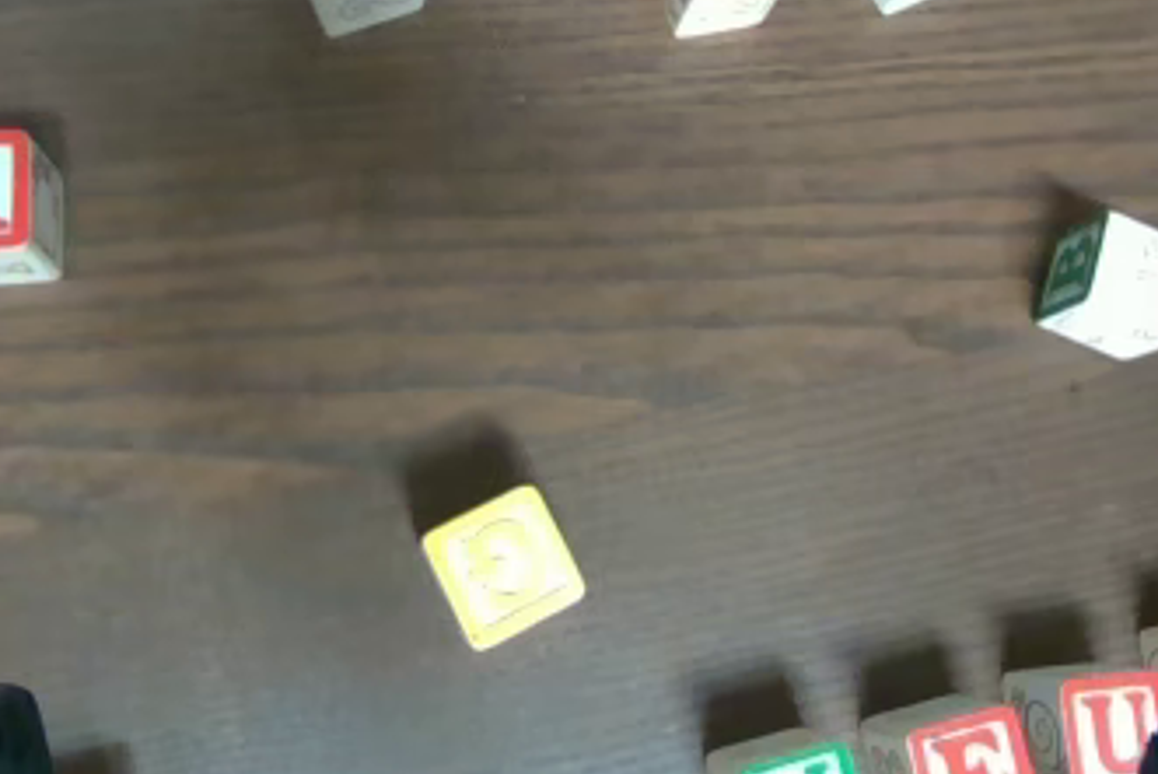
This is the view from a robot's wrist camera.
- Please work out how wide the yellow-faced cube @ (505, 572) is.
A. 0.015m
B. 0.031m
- B.
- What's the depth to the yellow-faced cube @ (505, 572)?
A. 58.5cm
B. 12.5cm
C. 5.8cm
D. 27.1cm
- D.
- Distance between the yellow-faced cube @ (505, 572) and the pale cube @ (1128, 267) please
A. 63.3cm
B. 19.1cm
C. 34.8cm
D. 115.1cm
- B.
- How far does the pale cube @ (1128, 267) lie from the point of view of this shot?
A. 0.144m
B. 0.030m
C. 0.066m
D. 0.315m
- D.
